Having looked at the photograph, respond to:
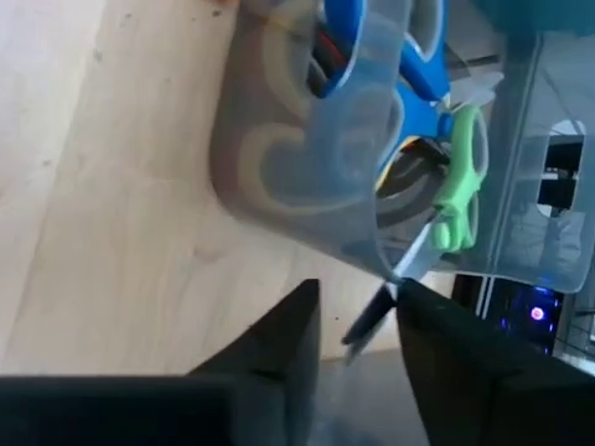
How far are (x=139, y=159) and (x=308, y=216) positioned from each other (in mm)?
57

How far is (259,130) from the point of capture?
0.131 m

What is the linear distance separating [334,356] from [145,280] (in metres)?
0.109

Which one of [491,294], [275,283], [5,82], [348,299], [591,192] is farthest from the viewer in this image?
[491,294]

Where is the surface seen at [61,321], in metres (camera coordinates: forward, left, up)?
(0.120, 0.069, -0.029)

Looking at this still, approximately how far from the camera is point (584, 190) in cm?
23.3

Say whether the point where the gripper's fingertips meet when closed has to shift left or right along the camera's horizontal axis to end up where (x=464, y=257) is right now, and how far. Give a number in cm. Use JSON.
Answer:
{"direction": "right", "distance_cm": 9.7}

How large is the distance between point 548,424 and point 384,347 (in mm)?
196

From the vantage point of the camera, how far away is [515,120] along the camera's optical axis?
0.270 metres

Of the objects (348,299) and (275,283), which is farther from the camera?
(348,299)

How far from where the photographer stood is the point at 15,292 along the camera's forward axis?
0.369 ft

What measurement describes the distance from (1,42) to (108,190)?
0.044 metres

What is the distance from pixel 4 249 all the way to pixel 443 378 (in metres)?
0.113

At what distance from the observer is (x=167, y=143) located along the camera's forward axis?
0.441ft

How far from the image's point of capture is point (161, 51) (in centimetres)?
12.9

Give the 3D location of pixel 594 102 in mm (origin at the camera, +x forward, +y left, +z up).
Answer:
(234, -181, 74)

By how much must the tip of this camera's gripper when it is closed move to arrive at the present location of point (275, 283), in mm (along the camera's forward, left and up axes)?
(65, 25, -7)

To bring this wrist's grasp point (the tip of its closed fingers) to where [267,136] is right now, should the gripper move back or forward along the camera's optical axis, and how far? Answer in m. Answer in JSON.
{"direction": "forward", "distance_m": 0.020}

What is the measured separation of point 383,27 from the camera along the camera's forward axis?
10.1 cm

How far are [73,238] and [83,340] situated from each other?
0.032 metres

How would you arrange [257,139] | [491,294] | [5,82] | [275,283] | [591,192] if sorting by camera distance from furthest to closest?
1. [491,294]
2. [591,192]
3. [275,283]
4. [257,139]
5. [5,82]

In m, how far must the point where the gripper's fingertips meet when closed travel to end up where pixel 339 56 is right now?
0.066

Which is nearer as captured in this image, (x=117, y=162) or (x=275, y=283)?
(x=117, y=162)

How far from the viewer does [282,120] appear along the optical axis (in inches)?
4.89

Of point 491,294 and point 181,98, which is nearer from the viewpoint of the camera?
point 181,98

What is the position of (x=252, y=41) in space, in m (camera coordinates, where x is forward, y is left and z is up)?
(0.138, 0.015, 0.062)

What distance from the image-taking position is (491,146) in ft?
0.913
